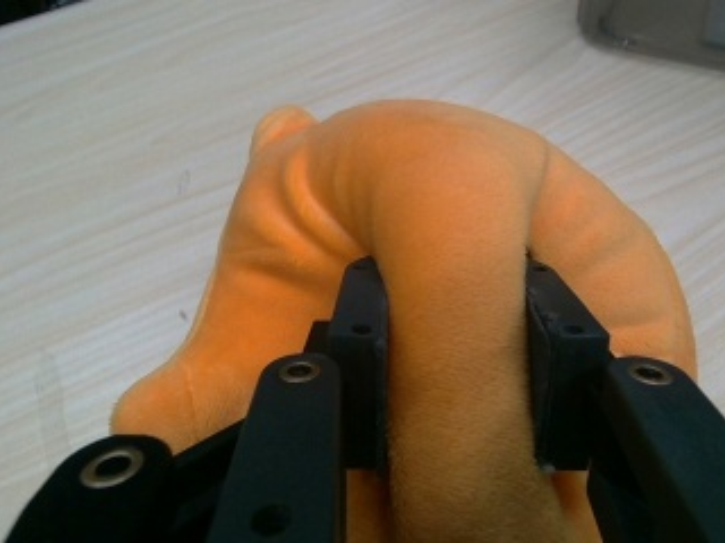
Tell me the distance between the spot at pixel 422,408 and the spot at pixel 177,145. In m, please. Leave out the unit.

0.250

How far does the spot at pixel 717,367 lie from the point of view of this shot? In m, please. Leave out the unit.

0.183

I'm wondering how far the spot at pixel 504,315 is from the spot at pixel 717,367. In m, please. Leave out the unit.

0.154

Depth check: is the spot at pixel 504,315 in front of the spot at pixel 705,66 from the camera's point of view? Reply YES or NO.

YES

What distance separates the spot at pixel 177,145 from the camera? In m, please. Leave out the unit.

0.285

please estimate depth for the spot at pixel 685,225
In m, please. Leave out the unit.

0.217

